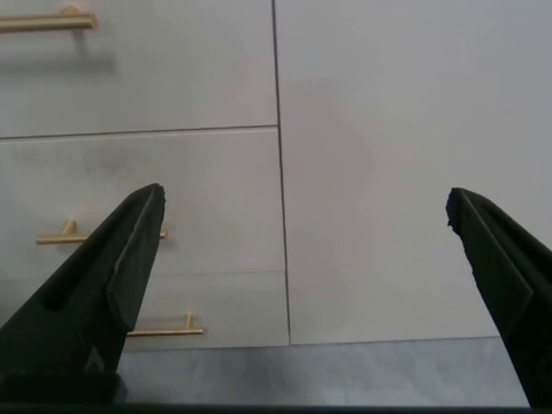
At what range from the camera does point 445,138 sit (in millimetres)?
392

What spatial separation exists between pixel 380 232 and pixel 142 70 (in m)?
0.35

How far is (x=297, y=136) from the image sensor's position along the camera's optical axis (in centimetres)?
38.6

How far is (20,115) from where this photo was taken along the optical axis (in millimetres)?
357

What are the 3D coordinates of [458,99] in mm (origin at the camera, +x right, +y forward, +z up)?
(176, 359, 104)

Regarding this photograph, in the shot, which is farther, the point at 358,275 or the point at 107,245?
the point at 358,275

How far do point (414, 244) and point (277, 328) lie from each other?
0.30 metres

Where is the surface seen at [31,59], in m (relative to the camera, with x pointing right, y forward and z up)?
(-0.208, 0.319, 0.126)

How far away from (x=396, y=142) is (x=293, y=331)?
44.7 centimetres

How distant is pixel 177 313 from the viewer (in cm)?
63.8

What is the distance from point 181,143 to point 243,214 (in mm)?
124

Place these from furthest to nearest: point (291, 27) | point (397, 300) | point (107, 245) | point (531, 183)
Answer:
point (397, 300) > point (531, 183) > point (291, 27) > point (107, 245)

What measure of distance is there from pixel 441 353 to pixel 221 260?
50.7 cm

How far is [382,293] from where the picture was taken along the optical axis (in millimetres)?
617

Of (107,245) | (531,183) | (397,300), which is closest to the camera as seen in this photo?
(107,245)

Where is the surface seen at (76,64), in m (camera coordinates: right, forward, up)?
(-0.172, 0.324, 0.123)

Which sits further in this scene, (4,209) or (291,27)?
(4,209)

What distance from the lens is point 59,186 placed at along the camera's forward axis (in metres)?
0.42

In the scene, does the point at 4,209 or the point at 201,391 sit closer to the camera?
the point at 4,209

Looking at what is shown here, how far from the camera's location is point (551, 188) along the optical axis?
1.474ft

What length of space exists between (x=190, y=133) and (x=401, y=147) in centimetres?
22.2

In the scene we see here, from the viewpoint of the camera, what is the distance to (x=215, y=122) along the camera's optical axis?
0.37 metres

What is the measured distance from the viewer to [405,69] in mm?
336
